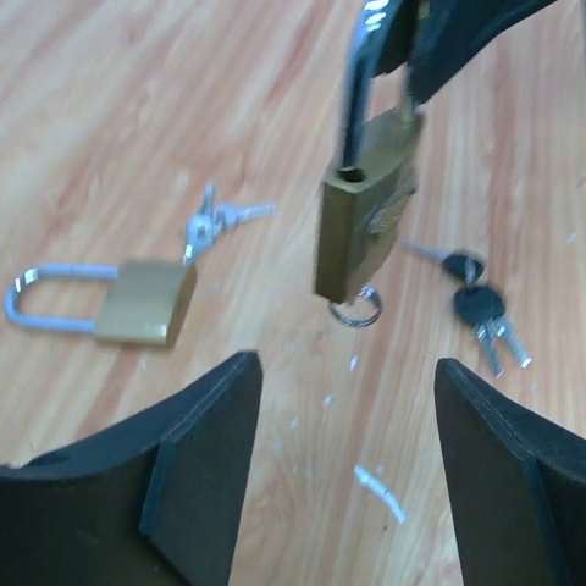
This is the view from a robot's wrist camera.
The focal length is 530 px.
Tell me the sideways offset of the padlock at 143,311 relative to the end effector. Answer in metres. Left by 0.114 m.
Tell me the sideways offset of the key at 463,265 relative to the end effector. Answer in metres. Right by 0.072 m.
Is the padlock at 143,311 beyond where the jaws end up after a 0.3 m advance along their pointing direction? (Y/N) N.
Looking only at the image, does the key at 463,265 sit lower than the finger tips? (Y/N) N.
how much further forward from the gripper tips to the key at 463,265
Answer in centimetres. About 14.0 cm.
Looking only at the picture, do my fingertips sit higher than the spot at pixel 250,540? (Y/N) Y.
